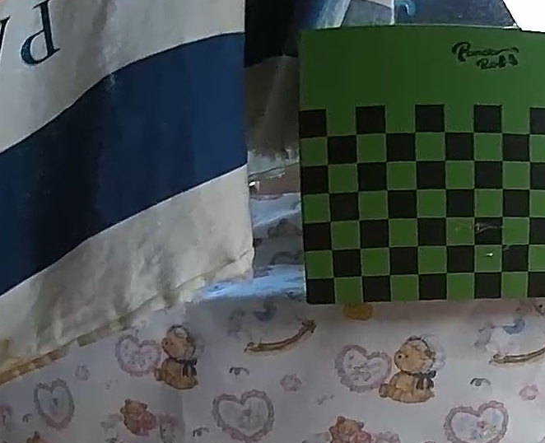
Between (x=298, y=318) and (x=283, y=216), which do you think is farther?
(x=283, y=216)

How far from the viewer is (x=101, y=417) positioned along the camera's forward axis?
29.0 cm

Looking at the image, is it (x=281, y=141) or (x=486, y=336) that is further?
(x=281, y=141)

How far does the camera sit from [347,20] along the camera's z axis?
1.067 ft

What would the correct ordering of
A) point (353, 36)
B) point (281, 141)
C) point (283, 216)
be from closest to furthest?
point (353, 36)
point (281, 141)
point (283, 216)

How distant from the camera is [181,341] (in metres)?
0.278

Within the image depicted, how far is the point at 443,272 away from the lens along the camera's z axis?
0.733ft

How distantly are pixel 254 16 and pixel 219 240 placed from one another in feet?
0.441

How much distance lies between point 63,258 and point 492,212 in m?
0.202

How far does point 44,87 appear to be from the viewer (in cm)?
22.9

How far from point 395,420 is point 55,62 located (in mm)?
259

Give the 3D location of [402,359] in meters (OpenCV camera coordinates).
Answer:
(0.067, 0.071, 0.249)

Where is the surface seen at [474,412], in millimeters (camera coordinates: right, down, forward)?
(108, 102, 243)

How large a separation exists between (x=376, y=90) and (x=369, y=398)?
158 millimetres

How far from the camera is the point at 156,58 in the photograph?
0.218m

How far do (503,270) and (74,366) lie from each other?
0.251 m

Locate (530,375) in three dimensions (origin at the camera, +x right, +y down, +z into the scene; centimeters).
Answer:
(13.7, 8.0, 23.5)

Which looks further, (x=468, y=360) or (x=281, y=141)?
(x=281, y=141)

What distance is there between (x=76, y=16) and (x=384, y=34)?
5.76 inches

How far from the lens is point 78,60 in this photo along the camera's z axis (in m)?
0.223

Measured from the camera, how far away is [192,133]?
22.4 centimetres

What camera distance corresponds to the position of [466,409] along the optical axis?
9.60 inches

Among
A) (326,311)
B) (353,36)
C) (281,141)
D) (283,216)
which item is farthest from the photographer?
(283,216)
